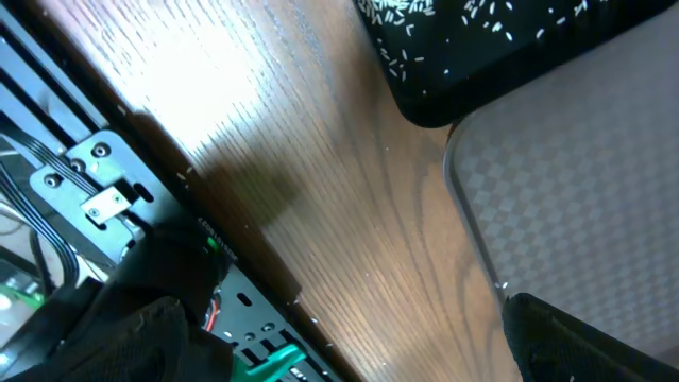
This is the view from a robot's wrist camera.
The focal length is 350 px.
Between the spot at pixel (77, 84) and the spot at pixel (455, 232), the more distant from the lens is the spot at pixel (455, 232).
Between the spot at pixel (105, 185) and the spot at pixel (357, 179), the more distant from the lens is the spot at pixel (357, 179).
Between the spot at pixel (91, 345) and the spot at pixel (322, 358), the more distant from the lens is the spot at pixel (322, 358).
